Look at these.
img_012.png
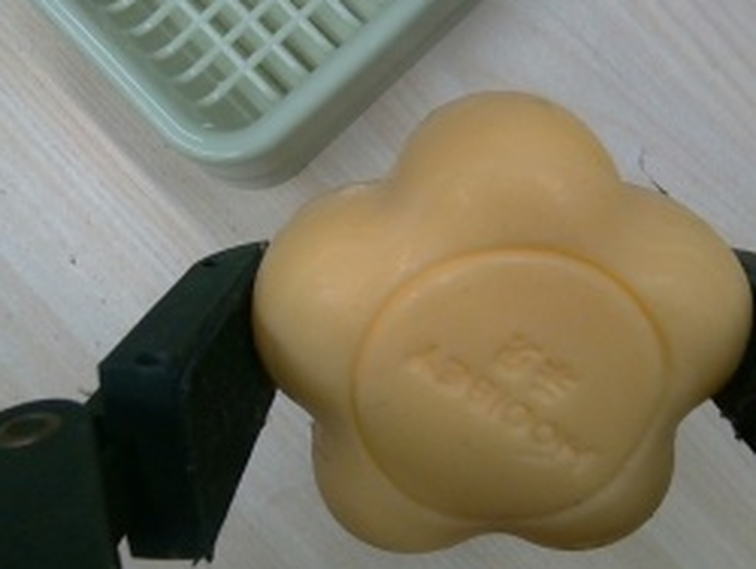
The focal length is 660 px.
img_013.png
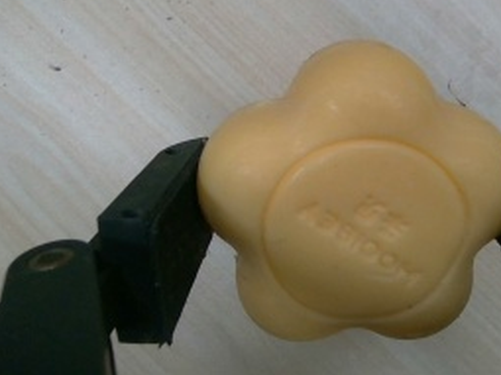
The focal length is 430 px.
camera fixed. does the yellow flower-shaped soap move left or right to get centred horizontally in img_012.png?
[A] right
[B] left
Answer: [B]
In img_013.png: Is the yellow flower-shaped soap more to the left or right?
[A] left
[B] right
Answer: [B]
